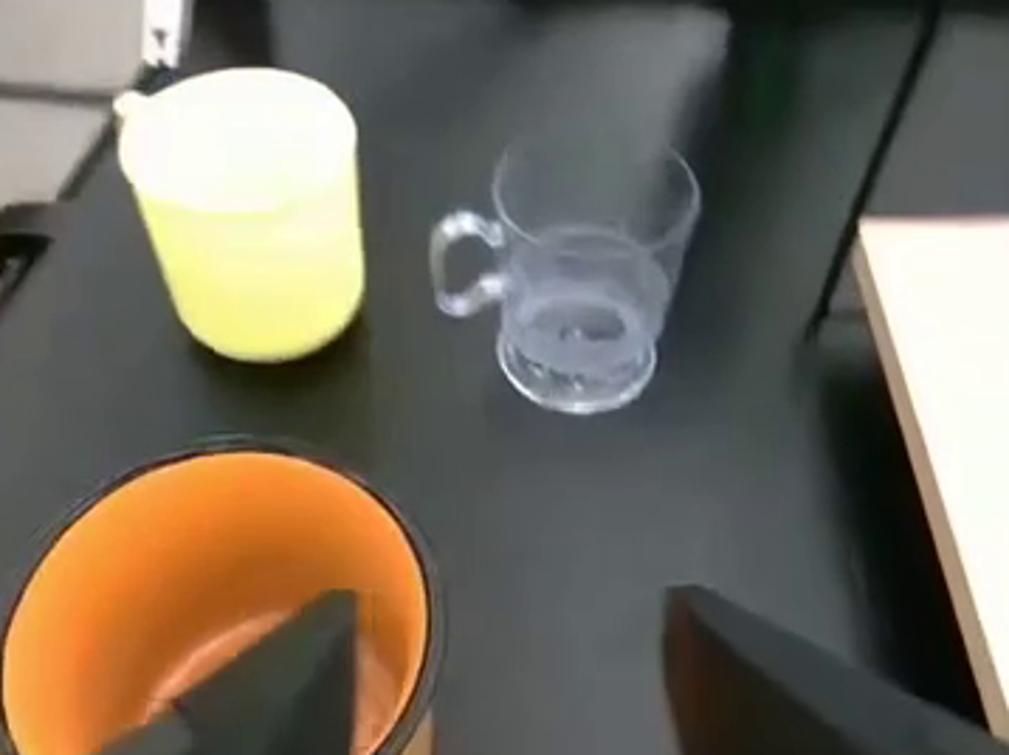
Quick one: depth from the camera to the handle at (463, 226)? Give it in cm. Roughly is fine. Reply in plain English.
In this image, the depth of the handle at (463, 226) is roughly 32 cm.
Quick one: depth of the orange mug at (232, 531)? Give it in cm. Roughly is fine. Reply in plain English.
In this image, the depth of the orange mug at (232, 531) is roughly 27 cm.
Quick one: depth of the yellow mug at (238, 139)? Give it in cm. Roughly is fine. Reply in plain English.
In this image, the depth of the yellow mug at (238, 139) is roughly 34 cm.
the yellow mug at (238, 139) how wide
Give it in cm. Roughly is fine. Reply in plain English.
The breadth of the yellow mug at (238, 139) is about 8 cm.
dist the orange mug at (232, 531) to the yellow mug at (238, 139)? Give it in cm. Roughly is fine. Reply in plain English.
The yellow mug at (238, 139) lies at a distance from the orange mug at (232, 531) of about 16 cm.
